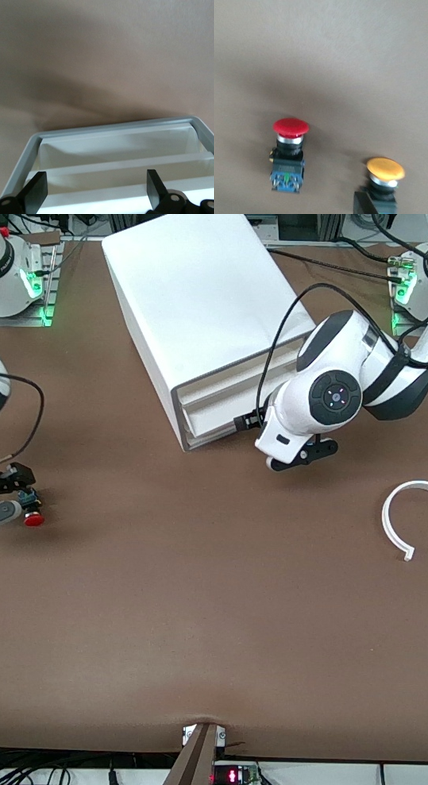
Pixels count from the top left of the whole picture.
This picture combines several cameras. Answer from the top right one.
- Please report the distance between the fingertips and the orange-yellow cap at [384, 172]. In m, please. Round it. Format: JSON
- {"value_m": 0.15}
